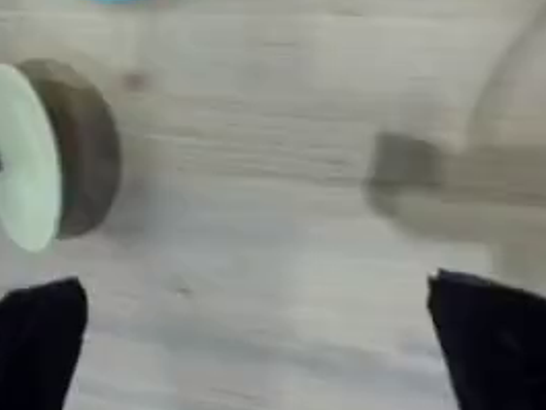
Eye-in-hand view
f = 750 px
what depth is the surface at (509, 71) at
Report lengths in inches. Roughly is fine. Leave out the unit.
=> 15
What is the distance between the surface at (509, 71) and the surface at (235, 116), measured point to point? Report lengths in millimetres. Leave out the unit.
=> 148
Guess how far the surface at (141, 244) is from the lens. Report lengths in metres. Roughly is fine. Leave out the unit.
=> 0.47
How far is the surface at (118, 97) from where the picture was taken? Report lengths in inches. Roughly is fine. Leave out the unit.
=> 18
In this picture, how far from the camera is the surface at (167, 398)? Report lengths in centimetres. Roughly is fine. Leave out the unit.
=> 48
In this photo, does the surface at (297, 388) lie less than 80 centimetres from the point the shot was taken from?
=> Yep.
